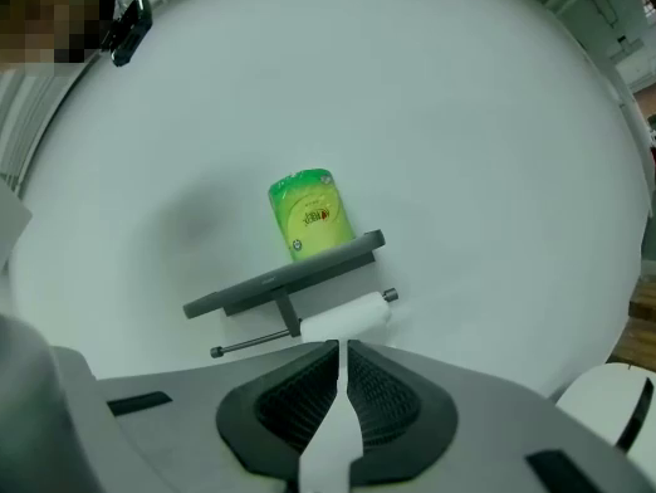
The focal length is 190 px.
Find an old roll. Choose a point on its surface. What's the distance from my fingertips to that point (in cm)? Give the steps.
Where the fingertips would meet: at (329, 330), depth ≈ 10.7 cm
Old roll: at (347, 318), depth ≈ 21.8 cm
Forward = object depth − fingertip depth = 21.8 − 10.7 = 11.1 cm
Right of the fingertips ≈ 1.5 cm
Down from the fingertips ≈ 3.9 cm
Total distance = √(forward² + right² + down²) = √(11.1² + 1.5² + 3.9²) = 11.9 cm
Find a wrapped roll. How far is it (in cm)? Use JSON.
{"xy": [309, 214], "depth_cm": 21.7}
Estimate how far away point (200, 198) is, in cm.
29.9
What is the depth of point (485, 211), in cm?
31.9
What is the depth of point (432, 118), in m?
0.321
